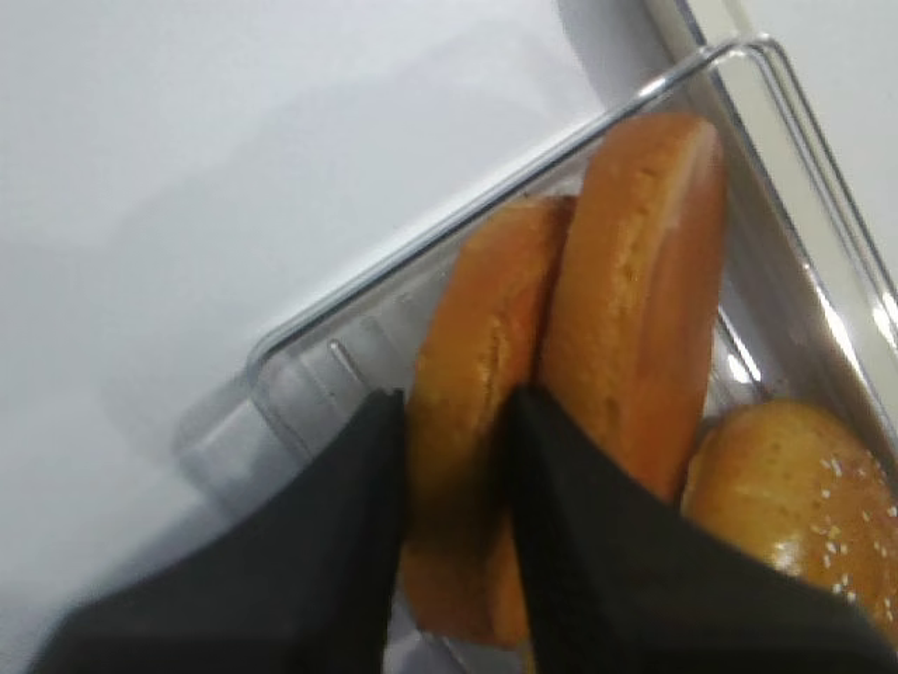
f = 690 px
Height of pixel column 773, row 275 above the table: 0.016 m
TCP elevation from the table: 0.072 m
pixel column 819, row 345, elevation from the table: 0.020 m
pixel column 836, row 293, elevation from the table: 0.023 m
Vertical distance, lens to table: 0.186 m
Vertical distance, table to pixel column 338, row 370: 0.000 m
